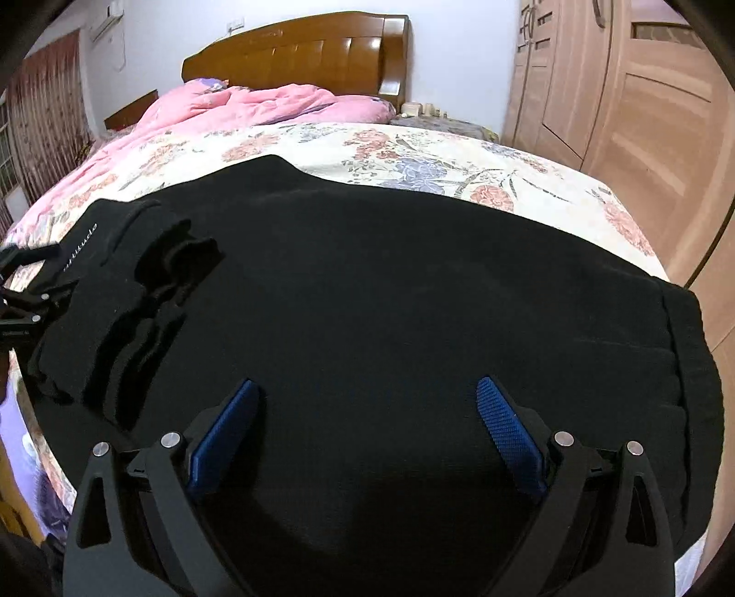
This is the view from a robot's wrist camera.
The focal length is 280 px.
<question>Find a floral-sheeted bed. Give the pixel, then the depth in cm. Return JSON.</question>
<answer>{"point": [414, 156], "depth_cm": 30}</answer>
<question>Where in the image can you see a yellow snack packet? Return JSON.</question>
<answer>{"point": null}</answer>
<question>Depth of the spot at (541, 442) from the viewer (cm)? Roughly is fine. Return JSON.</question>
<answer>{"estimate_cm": 7}</answer>
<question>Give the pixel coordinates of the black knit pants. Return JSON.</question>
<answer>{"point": [391, 284]}</answer>
